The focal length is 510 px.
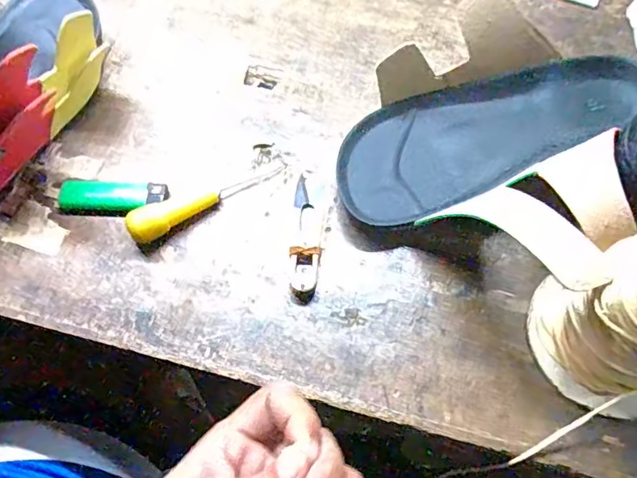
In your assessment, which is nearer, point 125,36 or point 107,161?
point 107,161

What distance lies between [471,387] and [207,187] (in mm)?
241

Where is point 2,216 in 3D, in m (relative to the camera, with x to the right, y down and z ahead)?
(-0.245, -0.017, 0.384)

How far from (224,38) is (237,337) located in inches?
11.00

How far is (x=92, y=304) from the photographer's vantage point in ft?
1.155

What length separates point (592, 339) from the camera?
0.302 m

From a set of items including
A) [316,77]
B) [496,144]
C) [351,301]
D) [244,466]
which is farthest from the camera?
[316,77]

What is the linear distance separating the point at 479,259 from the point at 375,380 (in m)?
0.119

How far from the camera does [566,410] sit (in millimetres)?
331

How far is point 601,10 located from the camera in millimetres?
487

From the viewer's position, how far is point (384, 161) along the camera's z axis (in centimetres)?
39.5

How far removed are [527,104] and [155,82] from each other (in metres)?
0.315

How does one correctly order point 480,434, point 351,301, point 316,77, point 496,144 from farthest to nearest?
point 316,77, point 496,144, point 351,301, point 480,434

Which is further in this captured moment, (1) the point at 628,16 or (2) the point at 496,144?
(1) the point at 628,16

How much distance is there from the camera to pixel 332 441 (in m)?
0.241

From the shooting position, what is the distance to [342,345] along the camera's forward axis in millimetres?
346

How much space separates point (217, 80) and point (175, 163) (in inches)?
3.64

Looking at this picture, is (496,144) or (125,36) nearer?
(496,144)

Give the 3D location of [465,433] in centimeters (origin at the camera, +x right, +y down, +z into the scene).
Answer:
(9.2, 12.3, 32.2)

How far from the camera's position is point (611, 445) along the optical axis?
322 mm

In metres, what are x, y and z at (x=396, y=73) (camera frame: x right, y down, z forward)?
(0.061, -0.129, 0.395)

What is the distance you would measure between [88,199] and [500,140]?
0.322 metres

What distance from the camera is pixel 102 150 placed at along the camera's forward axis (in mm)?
414
